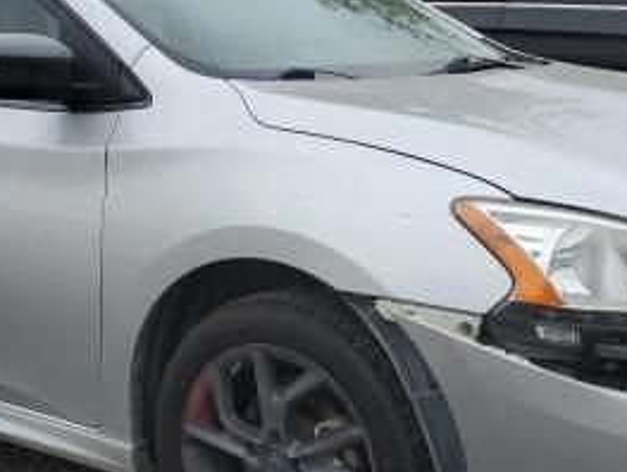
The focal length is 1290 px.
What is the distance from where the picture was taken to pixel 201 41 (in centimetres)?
310

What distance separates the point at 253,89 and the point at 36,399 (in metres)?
0.93

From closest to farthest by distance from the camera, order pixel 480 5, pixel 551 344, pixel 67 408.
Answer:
1. pixel 551 344
2. pixel 67 408
3. pixel 480 5

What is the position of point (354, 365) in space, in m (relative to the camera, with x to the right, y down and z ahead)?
(0.08, 0.25, 2.52)

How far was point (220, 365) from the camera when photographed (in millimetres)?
2752

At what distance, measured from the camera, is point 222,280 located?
2845 mm

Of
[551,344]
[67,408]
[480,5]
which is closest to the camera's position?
[551,344]

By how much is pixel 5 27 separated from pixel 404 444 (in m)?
1.54

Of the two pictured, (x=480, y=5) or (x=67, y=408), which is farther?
(x=480, y=5)

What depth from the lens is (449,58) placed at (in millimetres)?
3579

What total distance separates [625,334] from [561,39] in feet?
19.3

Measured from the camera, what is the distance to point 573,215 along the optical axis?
240cm

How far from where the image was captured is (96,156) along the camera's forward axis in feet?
9.60

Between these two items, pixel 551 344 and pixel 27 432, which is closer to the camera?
pixel 551 344

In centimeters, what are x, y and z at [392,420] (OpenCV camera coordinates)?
(15, 36, 248)

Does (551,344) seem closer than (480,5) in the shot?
Yes

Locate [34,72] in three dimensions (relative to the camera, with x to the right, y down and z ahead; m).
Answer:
(-0.61, -0.36, 2.82)

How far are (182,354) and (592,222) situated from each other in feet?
3.08

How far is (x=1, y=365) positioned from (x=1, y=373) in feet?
0.07

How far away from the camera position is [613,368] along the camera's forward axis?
232 cm

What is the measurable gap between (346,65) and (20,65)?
0.85 meters

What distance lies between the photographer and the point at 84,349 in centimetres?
296

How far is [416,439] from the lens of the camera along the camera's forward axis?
248 centimetres
